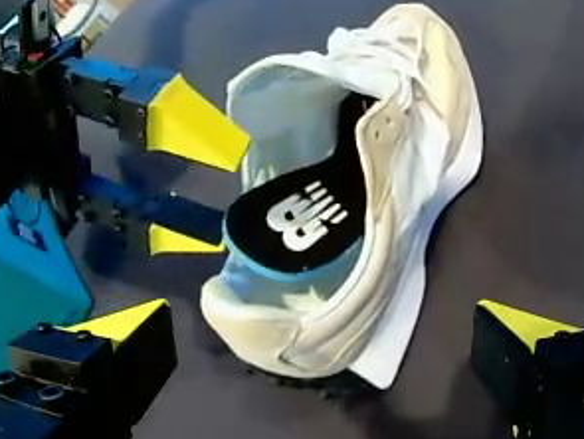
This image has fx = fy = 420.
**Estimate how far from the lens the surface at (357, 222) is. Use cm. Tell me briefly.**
The estimated depth of the surface at (357, 222) from the camera is 19.7 cm.

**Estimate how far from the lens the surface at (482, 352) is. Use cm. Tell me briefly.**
From the viewpoint of this photo, the surface at (482, 352) is 9.7 cm away.

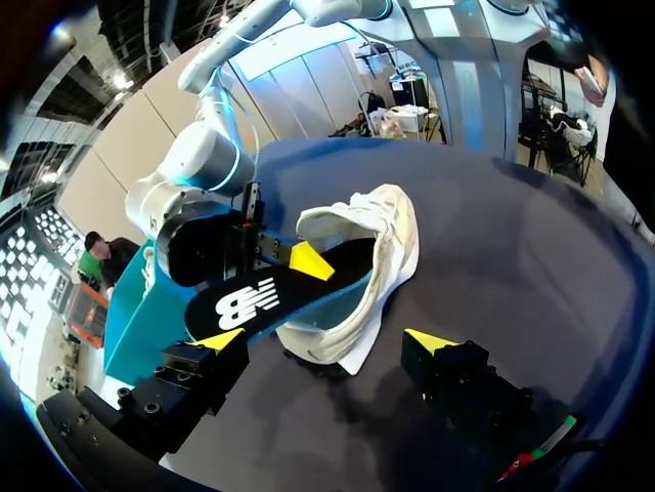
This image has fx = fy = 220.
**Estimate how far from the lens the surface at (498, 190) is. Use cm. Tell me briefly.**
The estimated depth of the surface at (498, 190) from the camera is 29.3 cm.

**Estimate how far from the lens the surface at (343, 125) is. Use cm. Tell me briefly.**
From the viewpoint of this photo, the surface at (343, 125) is 247.0 cm away.

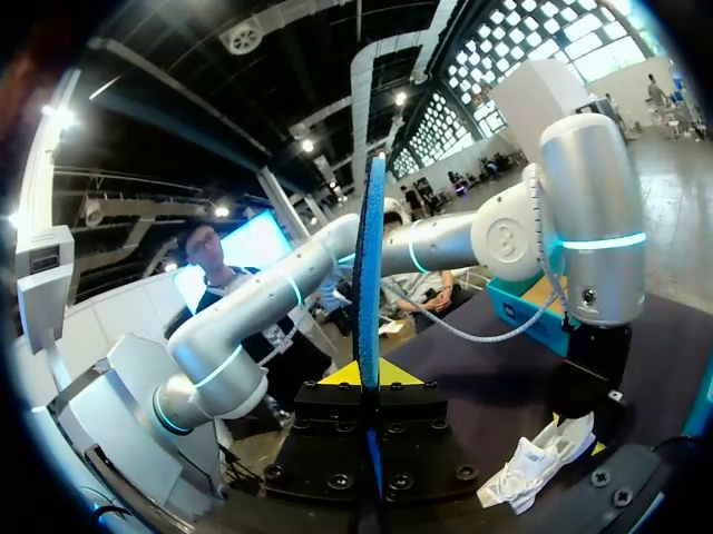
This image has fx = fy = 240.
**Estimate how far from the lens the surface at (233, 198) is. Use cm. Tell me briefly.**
The estimated depth of the surface at (233, 198) from the camera is 604.8 cm.

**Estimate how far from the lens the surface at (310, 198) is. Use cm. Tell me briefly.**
From the viewpoint of this photo, the surface at (310, 198) is 759.7 cm away.

